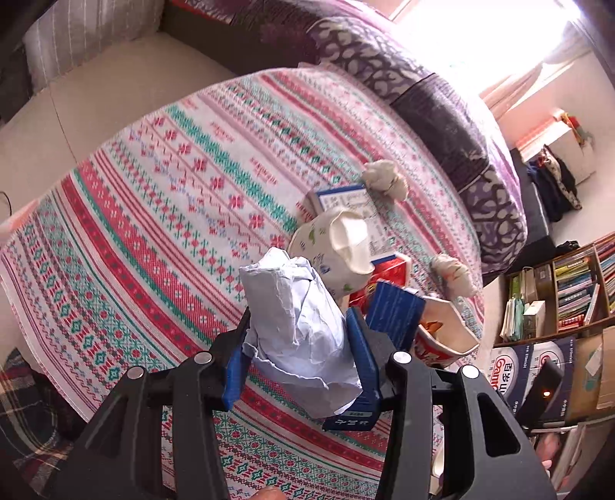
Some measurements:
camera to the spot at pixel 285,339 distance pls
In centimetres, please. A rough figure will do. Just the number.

9

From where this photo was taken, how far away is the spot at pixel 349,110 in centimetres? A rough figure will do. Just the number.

34

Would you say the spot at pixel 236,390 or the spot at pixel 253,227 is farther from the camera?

spot at pixel 253,227

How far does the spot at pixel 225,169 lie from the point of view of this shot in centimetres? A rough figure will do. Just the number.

23

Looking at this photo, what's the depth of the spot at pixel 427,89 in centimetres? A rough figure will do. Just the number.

40

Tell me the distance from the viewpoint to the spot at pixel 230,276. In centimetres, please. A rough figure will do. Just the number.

21

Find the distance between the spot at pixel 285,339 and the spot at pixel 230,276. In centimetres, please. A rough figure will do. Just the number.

13

